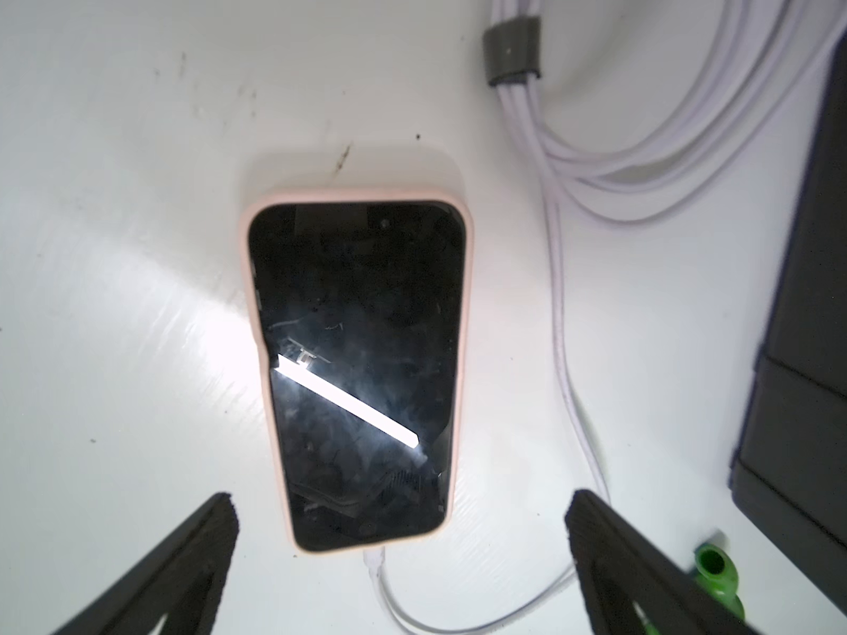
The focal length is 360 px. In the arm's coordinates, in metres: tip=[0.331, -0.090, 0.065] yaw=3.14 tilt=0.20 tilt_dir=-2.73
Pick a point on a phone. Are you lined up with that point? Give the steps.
Phone: at (357, 374)
Where the gripper would land: (381, 398)
Error right in the picture ≈ -0.009 m
Error up in the picture ≈ 0.011 m
Picture right, in the arm's axes = (cos(yaw), sin(yaw)) = (cos(3.14), sin(3.14)) = (-1.000, 0.002)
Picture up, in the arm's axes = (-sin(yaw), cos(yaw)) = (-0.002, -1.000)
Move = error right * picture right + error up * picture up = -0.009 * (-1.000, 0.002) + 0.011 * (-0.002, -1.000) = (0.009, -0.011) m
New position = tip + move = (0.331, -0.090) + (0.009, -0.011) = (0.340, -0.101) m
Length of the move = sqrt(0.009^2 + (-0.011)^2) = 0.014 m
Lined up (within 0.02 m)? 0.014 < 0.02, so yes
